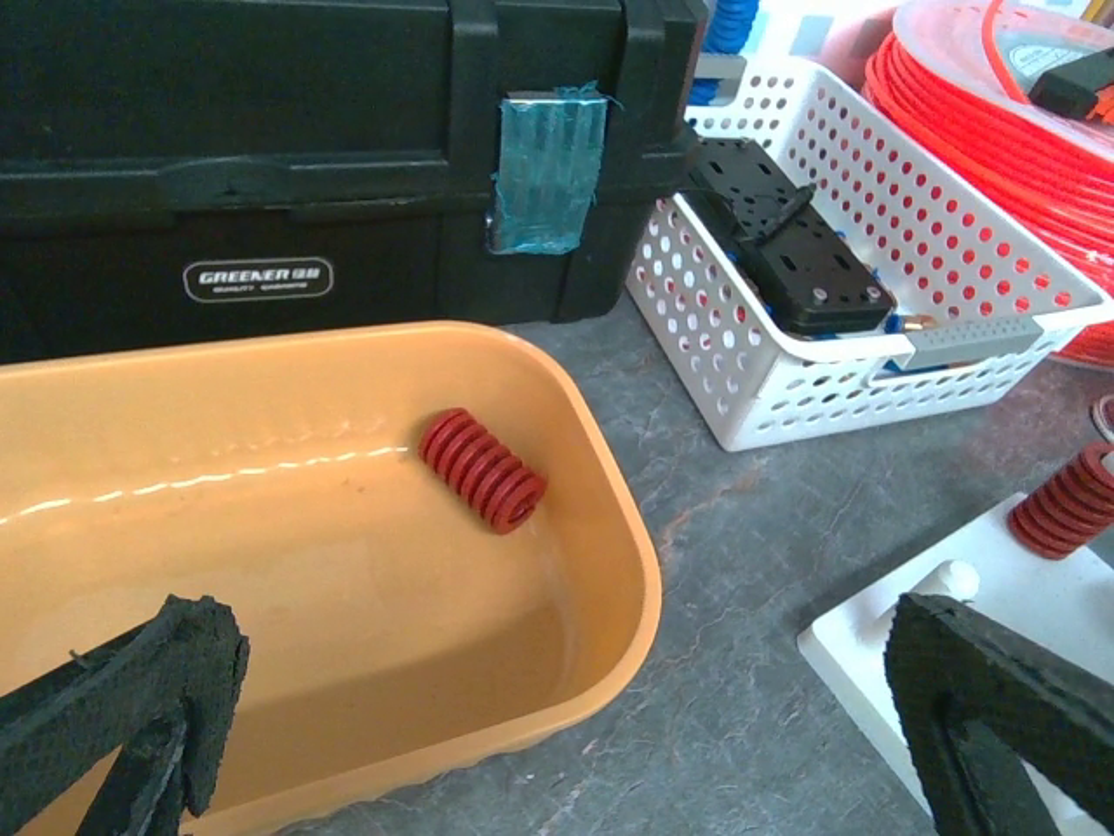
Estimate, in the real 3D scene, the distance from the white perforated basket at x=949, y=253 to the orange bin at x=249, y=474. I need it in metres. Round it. The distance is about 0.41 metres.
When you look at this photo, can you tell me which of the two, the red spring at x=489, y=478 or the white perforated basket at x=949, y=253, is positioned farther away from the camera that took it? the white perforated basket
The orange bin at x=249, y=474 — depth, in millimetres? The camera is 291 millimetres from the orange bin at x=249, y=474.
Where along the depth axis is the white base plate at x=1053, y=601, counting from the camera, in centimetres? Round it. It's about 30 centimetres away.
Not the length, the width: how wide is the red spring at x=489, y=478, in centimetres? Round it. 3 centimetres
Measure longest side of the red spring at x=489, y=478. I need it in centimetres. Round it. About 6 centimetres.
